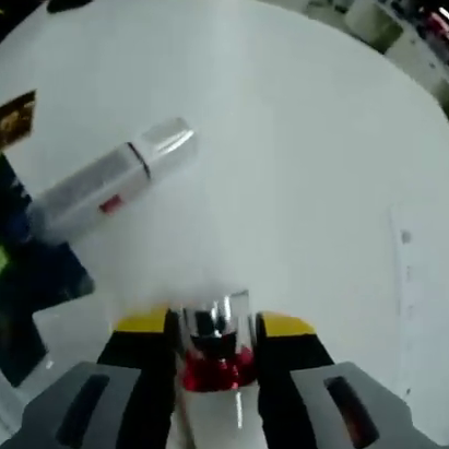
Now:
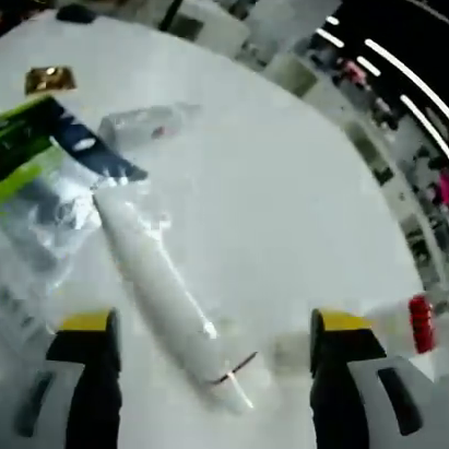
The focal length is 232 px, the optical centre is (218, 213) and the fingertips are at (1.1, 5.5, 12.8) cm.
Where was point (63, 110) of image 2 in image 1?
[14, 176]
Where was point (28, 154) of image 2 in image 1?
out of view
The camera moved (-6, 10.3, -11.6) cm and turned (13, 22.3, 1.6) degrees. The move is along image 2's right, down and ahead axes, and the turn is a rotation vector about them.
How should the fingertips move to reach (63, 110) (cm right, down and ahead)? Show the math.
Same point in image 1: (14, 176)
Lens distortion: too large to triangulate
Depth ~ 18.2 cm
Right of the camera ~ -15.9 cm
Down from the camera ~ -10.5 cm
Offset = (right, down, depth) - fingertips = (-15.9, -10.5, 18.2) - (1.1, 5.5, 12.8) = (-17.0, -16.0, 5.4) cm
Would closing now pinch that exact spot? no
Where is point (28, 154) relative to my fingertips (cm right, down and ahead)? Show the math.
Same point in image 1: out of view, so can't triangulate
Depth ~ 13.6 cm
Right of the camera ~ -15.3 cm
Down from the camera ~ -4.7 cm
Offset = (right, down, depth) - fingertips = (-15.3, -4.7, 13.6) - (1.1, 5.5, 12.8) = (-16.4, -10.2, 0.8) cm
Would closing now pinch that exact spot? no
